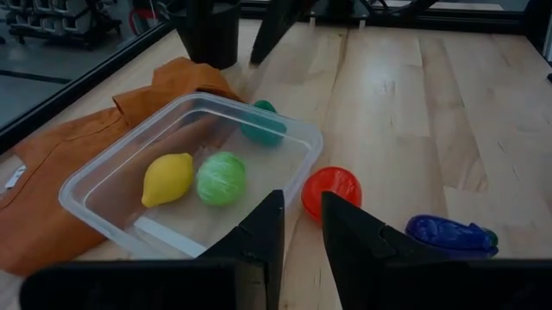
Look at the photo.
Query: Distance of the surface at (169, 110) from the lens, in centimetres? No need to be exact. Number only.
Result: 29
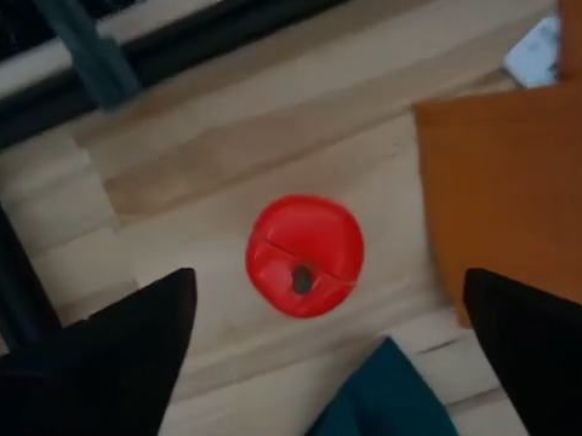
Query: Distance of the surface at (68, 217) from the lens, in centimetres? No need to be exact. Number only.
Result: 23
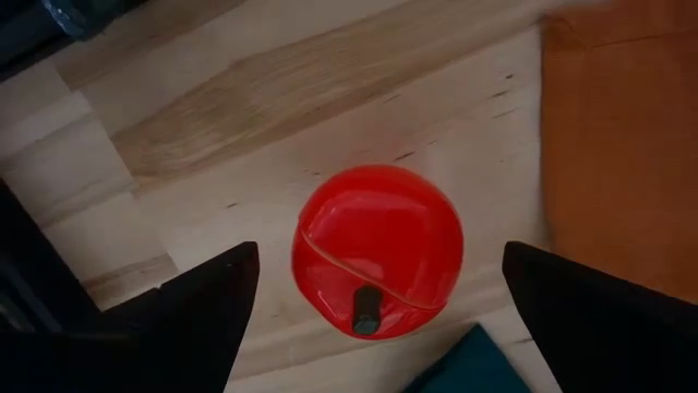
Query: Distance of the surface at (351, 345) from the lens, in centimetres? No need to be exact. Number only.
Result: 18
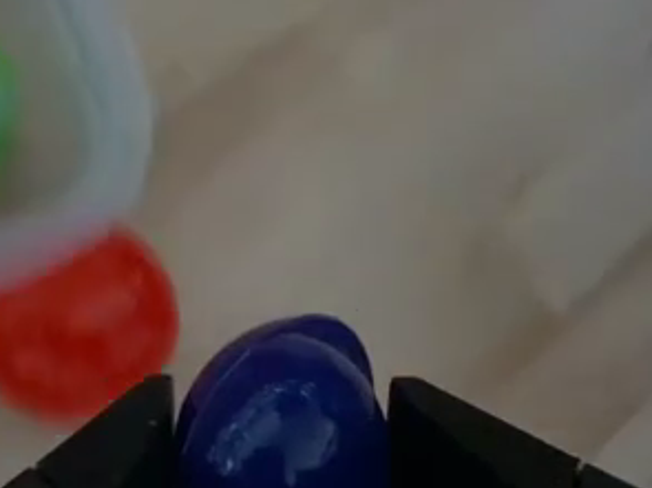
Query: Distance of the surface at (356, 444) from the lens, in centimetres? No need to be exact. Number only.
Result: 10
